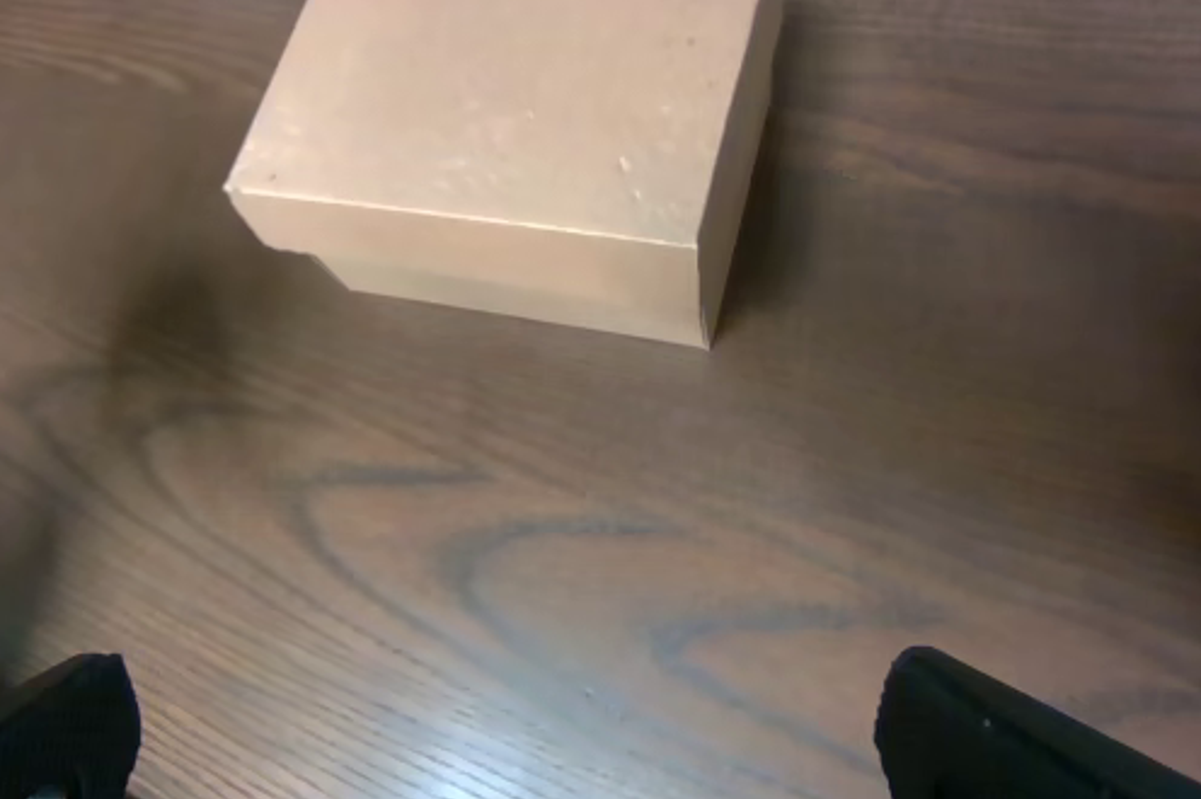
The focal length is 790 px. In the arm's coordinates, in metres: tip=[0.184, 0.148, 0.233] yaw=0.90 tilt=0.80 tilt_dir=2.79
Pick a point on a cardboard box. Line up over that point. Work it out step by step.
Cardboard box: pixel (500, 151)
Going straight down, the gripper lands at: (687, 691)
Error right in the picture ≈ -0.045 m
Error up in the picture ≈ 0.189 m
Picture right, in the arm's axes = (cos(yaw), sin(yaw)) = (cos(0.90), sin(0.90)) = (0.622, 0.783)
Picture up, in the arm's axes = (-sin(yaw), cos(yaw)) = (-0.783, 0.622)
Move = error right × picture right + error up × picture up = -0.045 × (0.622, 0.783) + 0.189 × (-0.783, 0.622) = (-0.176, 0.082) m
Goal = tip + move = (0.184, 0.148) + (-0.176, 0.082) = (0.008, 0.230) m
Length of the move = √((-0.176)² + 0.082²) = 0.194 m
Lined up before moving (within 0.02 m)? 0.194 ≥ 0.02, so no
